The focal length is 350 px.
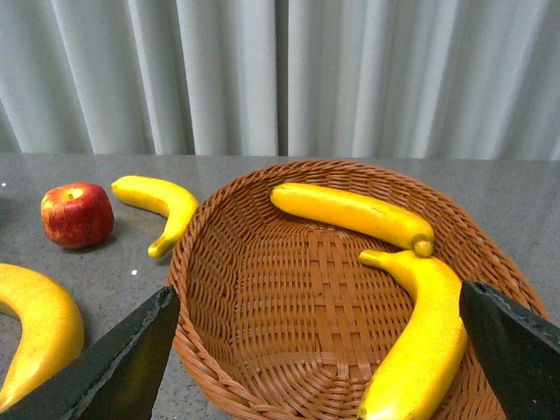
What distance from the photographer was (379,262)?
0.334 meters

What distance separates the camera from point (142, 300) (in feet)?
1.051

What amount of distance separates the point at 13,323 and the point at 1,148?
1.822ft

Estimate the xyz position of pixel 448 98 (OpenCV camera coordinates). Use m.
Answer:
(0.296, -0.204, 0.611)

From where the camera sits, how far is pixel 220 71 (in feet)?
1.993

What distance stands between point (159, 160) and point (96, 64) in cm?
19.1

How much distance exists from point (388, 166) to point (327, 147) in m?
0.123

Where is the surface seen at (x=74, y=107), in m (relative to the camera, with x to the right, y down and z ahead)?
(-0.395, -0.206, 0.663)

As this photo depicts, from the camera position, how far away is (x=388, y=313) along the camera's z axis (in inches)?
11.52

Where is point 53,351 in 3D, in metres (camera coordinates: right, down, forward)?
(-0.147, 0.089, 0.223)

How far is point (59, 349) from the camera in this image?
0.227 m

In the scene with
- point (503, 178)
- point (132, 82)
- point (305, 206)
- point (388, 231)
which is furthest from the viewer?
point (132, 82)

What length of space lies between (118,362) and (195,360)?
0.419 feet

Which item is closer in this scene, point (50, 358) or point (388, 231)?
point (50, 358)

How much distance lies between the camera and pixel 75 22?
556 millimetres

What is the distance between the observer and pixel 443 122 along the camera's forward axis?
0.635 metres

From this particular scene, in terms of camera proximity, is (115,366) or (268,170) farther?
(268,170)

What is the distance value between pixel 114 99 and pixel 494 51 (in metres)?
0.660

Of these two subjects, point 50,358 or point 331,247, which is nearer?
point 50,358

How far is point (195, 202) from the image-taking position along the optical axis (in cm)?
41.7

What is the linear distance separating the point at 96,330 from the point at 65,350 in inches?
2.41

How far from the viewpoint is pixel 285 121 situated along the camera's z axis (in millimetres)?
645

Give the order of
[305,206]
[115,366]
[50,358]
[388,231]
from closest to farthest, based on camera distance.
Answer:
[115,366], [50,358], [388,231], [305,206]
